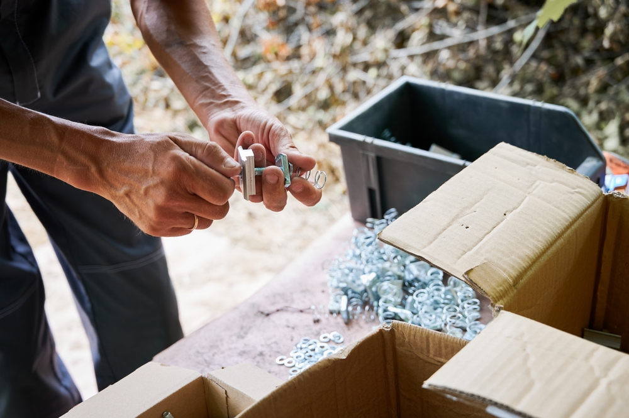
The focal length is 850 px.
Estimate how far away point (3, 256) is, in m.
0.984
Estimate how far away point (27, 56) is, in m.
0.938
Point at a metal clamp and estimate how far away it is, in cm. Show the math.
Location: (258, 171)
Opposite edges: (240, 173), (292, 166)
Apparent size = √((292 - 240)² + (173 - 166)²) = 52 px
Actual size ≈ 5.0 cm
Distance from the camera = focal length · actual size / apparent size = 850 · 5.0 / 52 = 81.7 cm
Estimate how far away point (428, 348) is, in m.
0.694
